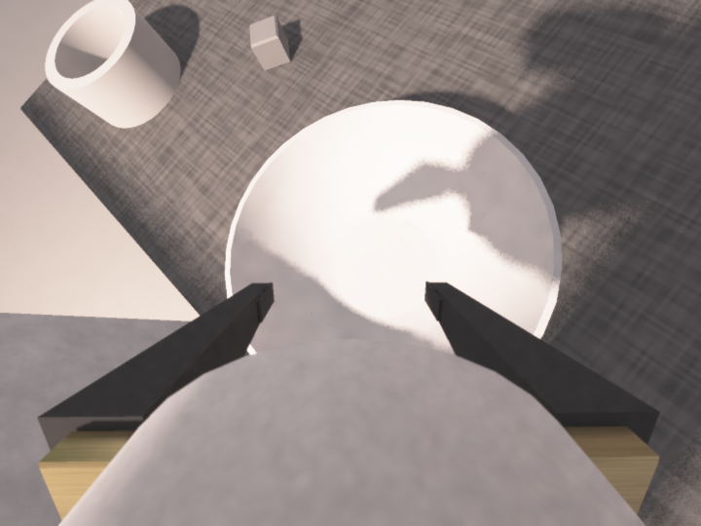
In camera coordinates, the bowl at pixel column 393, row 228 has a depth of 19.5 cm.
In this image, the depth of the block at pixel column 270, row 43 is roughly 23.6 cm.
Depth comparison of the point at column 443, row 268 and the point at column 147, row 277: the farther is the point at column 147, row 277.
